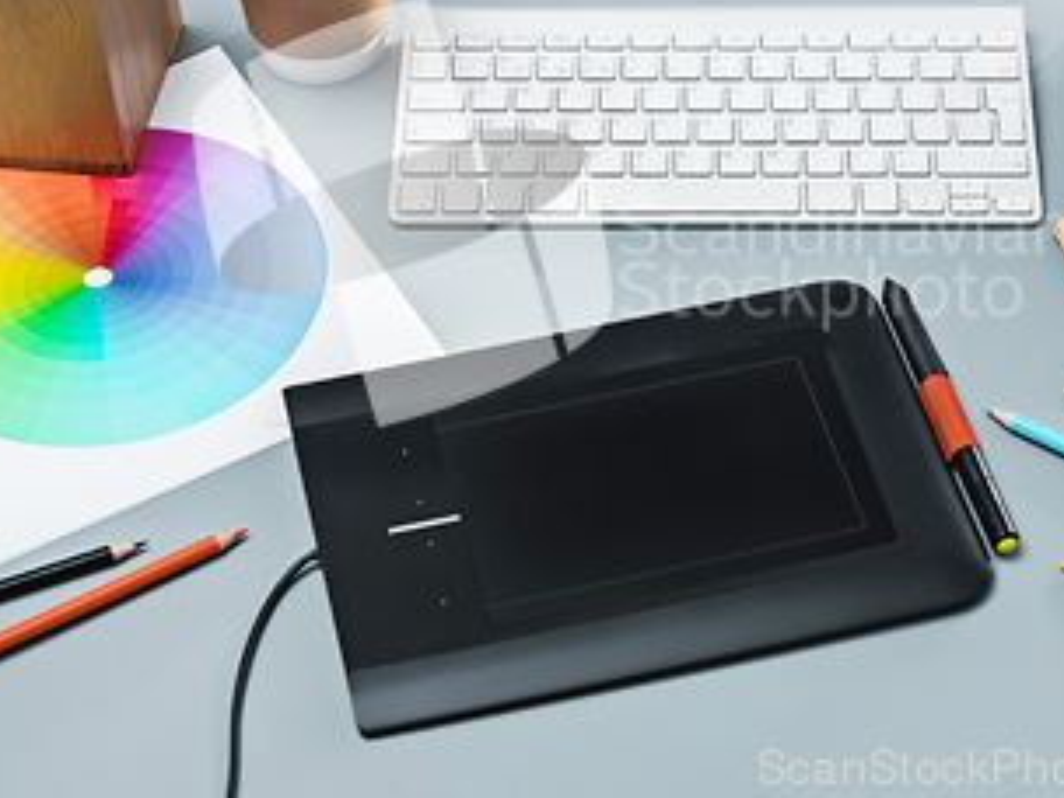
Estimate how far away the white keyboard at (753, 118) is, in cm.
81.7
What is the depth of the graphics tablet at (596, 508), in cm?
66.3
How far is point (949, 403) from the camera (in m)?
0.685
